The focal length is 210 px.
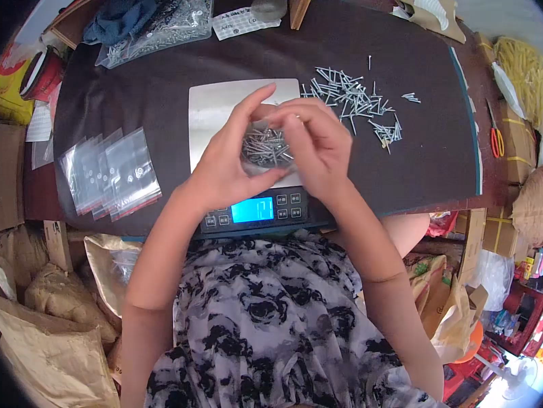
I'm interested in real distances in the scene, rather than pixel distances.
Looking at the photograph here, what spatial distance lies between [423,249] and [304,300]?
0.59 m

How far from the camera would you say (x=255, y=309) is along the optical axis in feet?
0.84

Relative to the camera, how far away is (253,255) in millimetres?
375

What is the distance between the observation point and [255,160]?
9.88 inches

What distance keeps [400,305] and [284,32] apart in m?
0.48

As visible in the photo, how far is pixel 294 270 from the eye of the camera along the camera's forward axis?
1.089ft

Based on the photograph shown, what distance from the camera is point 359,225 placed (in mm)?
242

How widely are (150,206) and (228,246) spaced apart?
162 mm

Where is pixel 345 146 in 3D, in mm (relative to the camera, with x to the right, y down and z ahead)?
(66, -53, 176)

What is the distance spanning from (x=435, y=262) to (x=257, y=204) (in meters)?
0.64

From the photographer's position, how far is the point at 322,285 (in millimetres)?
288

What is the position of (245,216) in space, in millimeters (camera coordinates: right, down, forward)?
(-38, 18, 302)

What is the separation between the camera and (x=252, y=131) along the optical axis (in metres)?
0.24

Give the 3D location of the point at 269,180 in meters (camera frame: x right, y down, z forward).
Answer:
(-0.002, -0.025, 0.224)

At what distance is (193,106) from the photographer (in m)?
0.25

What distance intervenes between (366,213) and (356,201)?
26 millimetres

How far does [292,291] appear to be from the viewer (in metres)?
0.30
